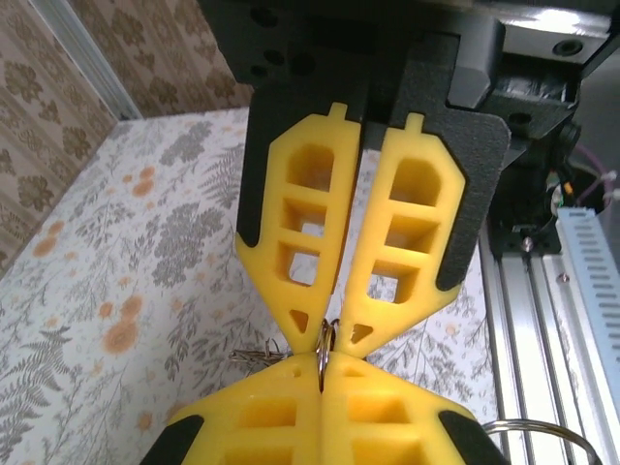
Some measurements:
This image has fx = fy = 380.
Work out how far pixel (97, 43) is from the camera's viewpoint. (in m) Around 0.760 meters.
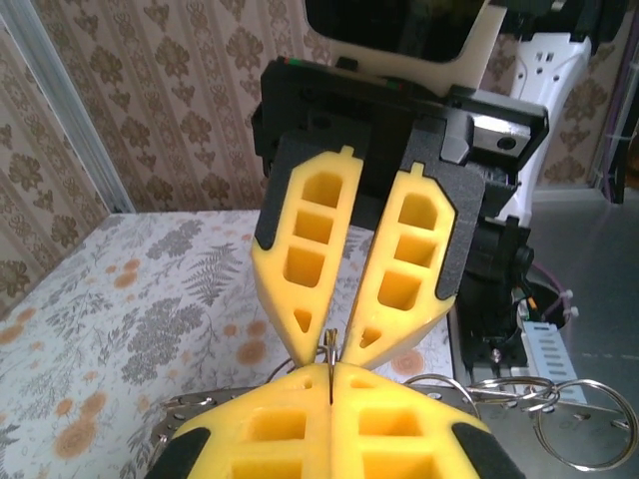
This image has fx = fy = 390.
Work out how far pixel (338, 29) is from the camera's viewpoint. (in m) Around 0.110 meters.
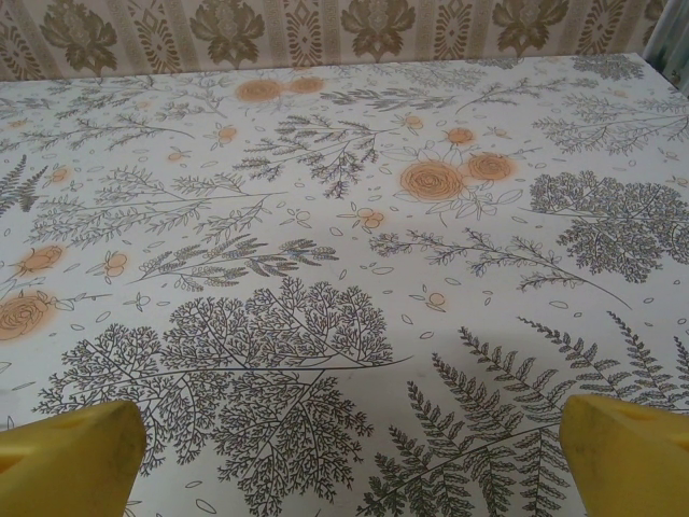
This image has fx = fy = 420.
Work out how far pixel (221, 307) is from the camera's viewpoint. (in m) Around 0.211 meters.
